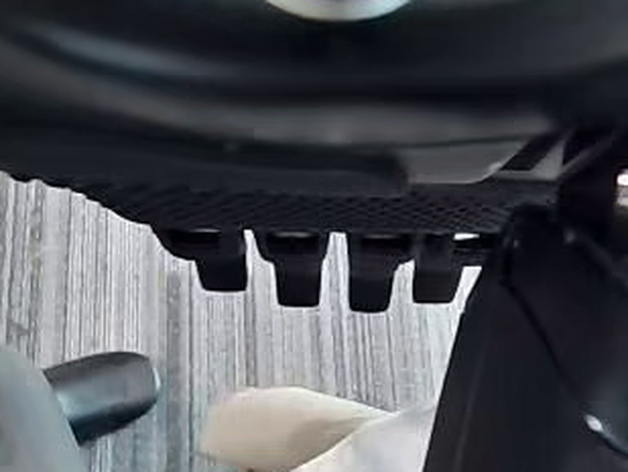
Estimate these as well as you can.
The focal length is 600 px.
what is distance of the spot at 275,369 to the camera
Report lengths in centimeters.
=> 57.0 centimeters
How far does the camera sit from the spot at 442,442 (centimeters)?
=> 6.7 centimeters
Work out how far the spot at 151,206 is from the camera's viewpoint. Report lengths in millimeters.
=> 84 millimeters
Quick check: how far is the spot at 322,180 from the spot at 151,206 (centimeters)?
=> 3.0 centimeters
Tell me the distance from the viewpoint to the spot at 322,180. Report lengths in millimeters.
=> 63 millimeters
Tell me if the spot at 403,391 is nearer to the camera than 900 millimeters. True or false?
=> true
